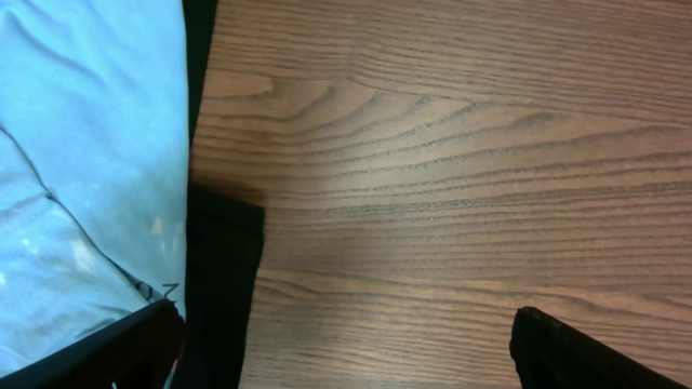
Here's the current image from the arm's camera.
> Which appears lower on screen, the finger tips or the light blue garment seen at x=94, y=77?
the finger tips
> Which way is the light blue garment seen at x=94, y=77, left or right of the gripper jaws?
left
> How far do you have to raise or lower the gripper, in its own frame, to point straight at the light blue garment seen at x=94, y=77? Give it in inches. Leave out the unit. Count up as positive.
1.8
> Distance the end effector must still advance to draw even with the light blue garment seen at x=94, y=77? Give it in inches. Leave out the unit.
5.6
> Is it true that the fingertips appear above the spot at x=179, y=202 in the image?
no
